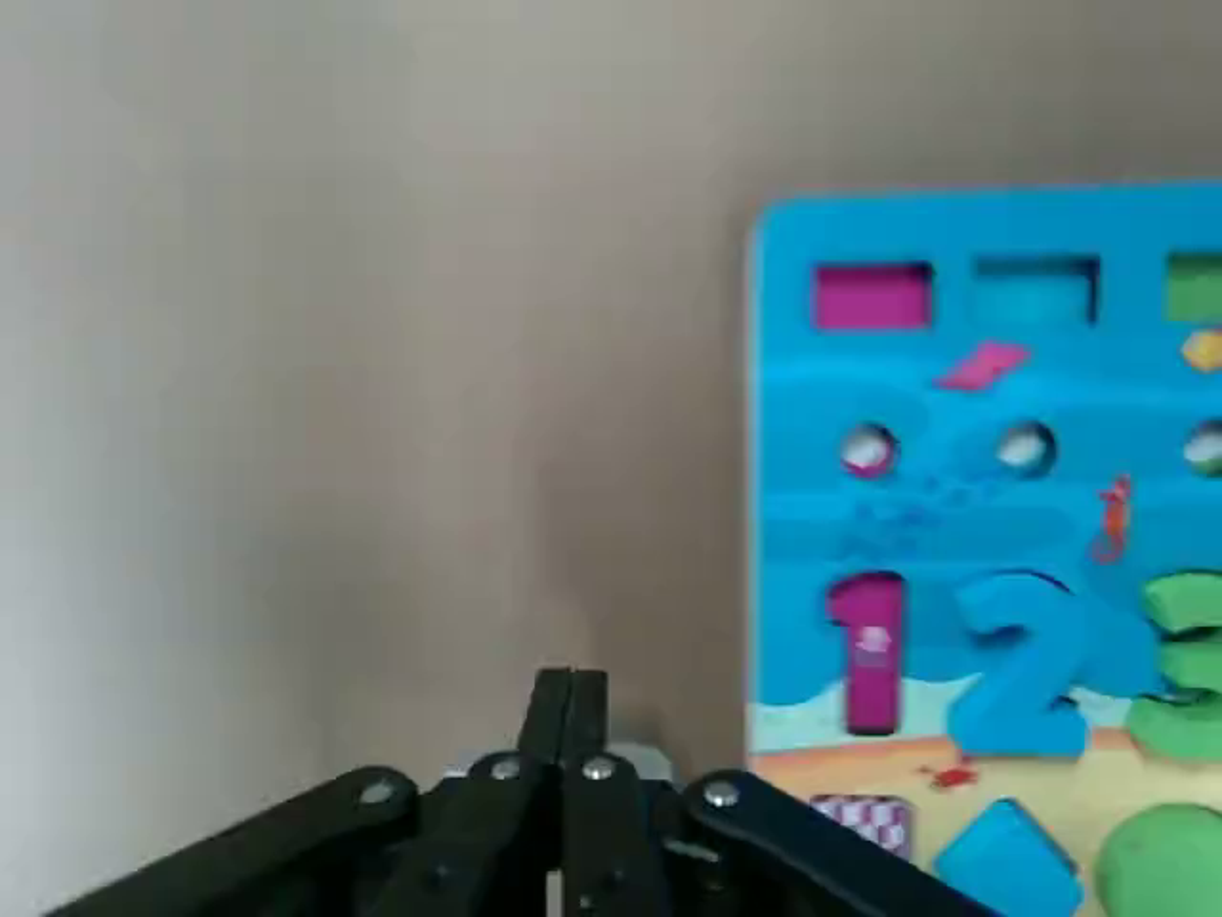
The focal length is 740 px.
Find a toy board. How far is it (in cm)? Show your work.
Position in the image: (986, 367)
Opposite edges: (985, 191), (985, 807)
Size in pixels = 807 − 191 = 616 px
Real size ≈ 13.5 cm
Distance from the camera = focal length × real size ÷ size in pixels = 740 × 13.5 ÷ 616 = 16.2 cm
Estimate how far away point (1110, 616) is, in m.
0.158
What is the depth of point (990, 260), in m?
0.153
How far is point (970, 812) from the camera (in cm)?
16.8
